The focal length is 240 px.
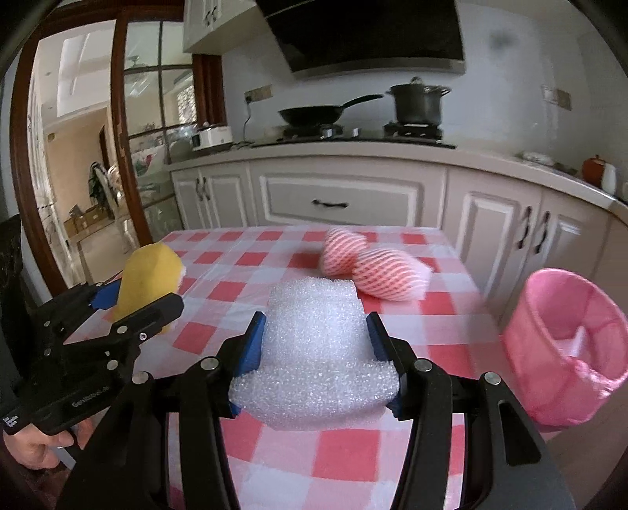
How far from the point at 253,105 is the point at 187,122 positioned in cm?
55.4

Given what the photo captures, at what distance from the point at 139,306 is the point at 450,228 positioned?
2.382 ft

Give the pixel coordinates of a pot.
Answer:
(418, 104)

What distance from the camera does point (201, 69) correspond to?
1.271 meters

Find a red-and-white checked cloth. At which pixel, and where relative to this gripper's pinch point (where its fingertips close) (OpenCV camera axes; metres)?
[243,259], offset (-0.154, -0.036, 0.367)

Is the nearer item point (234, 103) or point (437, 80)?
point (437, 80)

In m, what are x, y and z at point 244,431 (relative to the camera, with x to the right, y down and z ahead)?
(-0.073, 0.174, 0.191)

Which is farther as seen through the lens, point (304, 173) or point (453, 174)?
point (304, 173)

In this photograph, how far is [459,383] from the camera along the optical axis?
0.220 ft

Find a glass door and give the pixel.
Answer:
(157, 130)

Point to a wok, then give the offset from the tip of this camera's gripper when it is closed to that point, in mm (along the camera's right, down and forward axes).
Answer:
(314, 114), offset (-9, -638, 747)

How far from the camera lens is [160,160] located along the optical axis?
134.8 centimetres

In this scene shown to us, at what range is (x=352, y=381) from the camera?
0.071 meters

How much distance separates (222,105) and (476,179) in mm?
1788

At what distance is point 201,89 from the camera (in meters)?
1.352

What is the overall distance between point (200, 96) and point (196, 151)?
1.799ft

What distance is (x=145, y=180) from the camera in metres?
1.296

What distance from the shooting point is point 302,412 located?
6.5 centimetres

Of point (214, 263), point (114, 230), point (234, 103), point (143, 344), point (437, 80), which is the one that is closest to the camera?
point (143, 344)

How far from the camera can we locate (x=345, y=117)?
115.4cm

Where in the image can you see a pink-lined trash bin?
(569, 345)

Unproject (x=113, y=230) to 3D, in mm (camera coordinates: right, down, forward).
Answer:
(-2410, -346, 2109)
